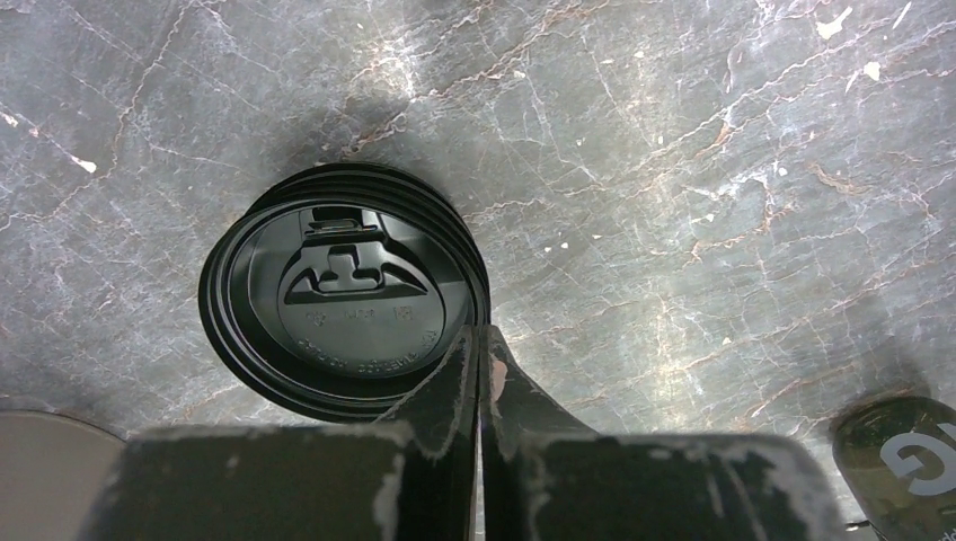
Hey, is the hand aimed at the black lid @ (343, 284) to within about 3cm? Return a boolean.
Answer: false
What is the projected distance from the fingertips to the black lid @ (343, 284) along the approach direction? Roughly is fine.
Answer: Something like 1in.
